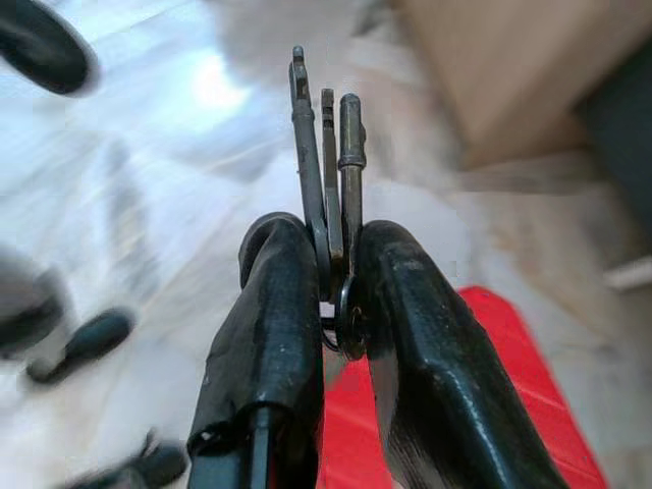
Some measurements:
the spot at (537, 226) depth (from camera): 98.3 cm
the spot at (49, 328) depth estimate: 43.4 cm
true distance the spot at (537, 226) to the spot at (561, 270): 11.5 cm
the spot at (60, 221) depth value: 84.0 cm
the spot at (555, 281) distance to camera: 94.1 cm
